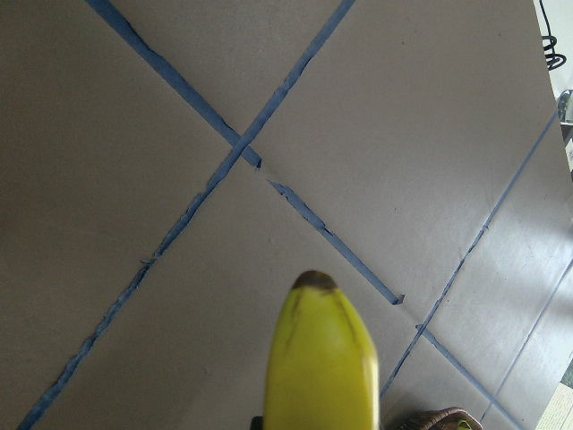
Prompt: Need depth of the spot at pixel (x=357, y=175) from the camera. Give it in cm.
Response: The depth is 40.7 cm.

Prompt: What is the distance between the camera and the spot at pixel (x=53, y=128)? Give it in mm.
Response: I'd estimate 241 mm.

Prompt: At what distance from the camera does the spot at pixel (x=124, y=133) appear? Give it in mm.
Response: Roughly 266 mm.

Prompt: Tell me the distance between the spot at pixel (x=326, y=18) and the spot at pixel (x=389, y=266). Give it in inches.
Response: ~10.9 in

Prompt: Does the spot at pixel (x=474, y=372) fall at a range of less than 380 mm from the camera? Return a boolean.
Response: false

